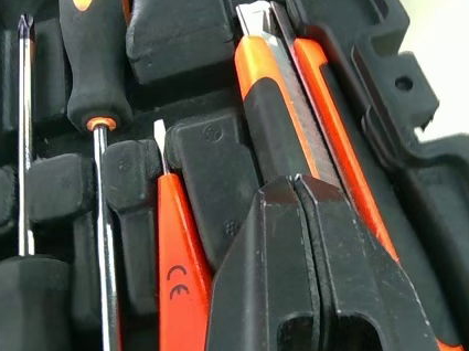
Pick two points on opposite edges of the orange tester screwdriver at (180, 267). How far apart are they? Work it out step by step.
True size ≈ 1.3 cm
Edges: (158, 268), (207, 267)
Apparent size = √((207 − 158)² + (268 − 267)²) = 49 px
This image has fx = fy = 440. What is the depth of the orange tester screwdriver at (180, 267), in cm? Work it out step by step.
Depth = focal length × true size / apparent size = 440 × 1.3 / 49 = 11.7 cm
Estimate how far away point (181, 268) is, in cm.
11.0
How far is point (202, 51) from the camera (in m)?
0.142
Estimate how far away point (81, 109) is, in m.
0.134
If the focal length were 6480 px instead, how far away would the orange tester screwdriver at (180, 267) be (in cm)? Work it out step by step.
Depth = focal length × true size / apparent size = 6480 × 1.3 / 49 = 171.9 cm
